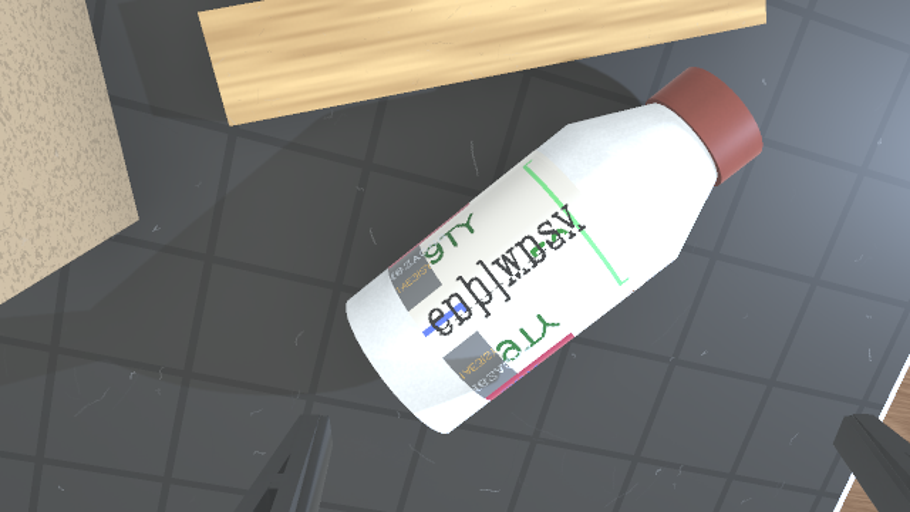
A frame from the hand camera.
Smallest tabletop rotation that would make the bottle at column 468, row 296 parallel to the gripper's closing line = 38°
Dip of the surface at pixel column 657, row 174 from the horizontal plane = 29°
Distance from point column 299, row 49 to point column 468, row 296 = 78 millimeters
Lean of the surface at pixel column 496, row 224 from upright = 36°
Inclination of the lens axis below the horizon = 73°
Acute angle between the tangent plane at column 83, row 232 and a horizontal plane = 90°
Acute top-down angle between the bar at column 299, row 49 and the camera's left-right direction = 10°
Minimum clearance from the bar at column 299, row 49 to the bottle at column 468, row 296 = 10 millimeters
